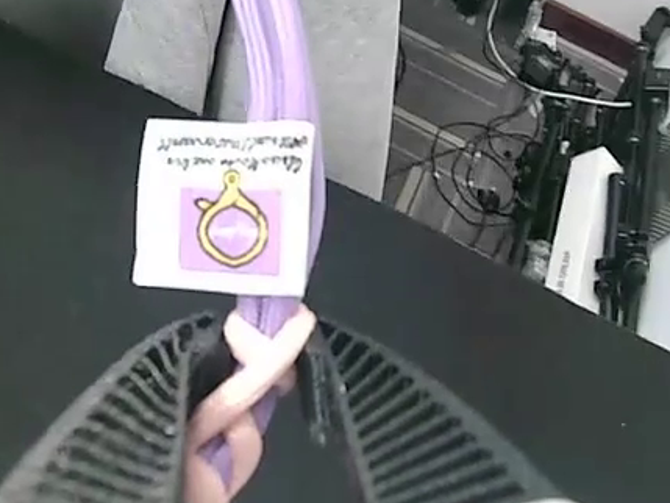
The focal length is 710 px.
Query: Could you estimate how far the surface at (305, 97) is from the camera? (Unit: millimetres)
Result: 128 millimetres
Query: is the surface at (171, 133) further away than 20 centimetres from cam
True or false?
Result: false
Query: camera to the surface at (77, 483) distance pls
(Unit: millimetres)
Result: 91 millimetres
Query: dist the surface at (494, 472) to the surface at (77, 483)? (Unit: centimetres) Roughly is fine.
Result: 5 centimetres
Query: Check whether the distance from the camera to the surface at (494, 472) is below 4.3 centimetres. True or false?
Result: false
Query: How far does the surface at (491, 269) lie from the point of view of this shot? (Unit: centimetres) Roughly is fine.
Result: 35 centimetres
